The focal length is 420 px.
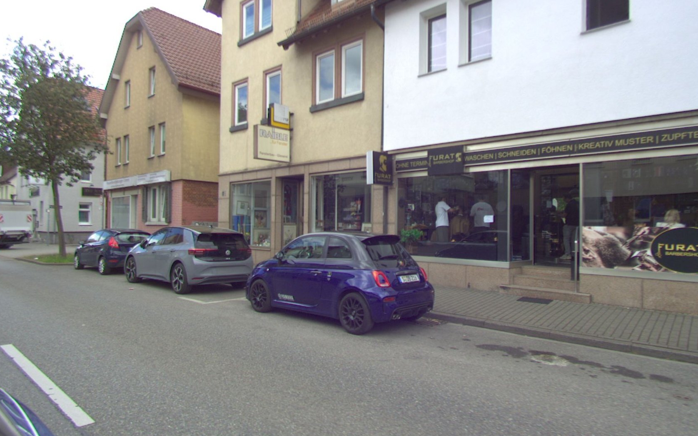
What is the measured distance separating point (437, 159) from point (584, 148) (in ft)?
9.99

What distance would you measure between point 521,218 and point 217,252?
936cm

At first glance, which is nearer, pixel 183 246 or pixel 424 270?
pixel 424 270

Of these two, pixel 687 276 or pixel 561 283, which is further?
pixel 561 283

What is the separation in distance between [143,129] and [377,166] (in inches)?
628

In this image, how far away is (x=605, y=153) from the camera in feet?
24.6

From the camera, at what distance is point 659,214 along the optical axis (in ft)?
30.8

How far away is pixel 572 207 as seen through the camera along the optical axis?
35.6 ft

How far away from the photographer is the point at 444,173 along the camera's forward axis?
954cm

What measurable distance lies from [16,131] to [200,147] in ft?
22.7

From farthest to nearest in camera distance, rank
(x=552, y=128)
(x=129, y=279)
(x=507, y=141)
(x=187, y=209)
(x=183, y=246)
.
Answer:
1. (x=187, y=209)
2. (x=129, y=279)
3. (x=183, y=246)
4. (x=507, y=141)
5. (x=552, y=128)

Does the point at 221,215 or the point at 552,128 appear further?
the point at 221,215

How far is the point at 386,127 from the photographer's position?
35.2ft

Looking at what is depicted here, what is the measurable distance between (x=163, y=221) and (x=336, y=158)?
455 inches

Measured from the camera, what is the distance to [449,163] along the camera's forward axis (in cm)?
944

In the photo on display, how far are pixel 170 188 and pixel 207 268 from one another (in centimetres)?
1121

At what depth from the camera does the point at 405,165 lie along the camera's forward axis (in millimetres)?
10339

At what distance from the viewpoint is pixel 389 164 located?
34.8ft

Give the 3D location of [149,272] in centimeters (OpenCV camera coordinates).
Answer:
(-503, 133, 1057)

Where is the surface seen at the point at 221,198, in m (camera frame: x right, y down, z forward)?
(-5.00, -0.74, 16.35)

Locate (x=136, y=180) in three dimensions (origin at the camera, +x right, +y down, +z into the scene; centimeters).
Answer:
(-1077, -185, 2127)

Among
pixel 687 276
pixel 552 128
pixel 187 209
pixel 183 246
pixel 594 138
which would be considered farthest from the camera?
pixel 187 209

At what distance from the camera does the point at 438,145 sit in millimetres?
9754
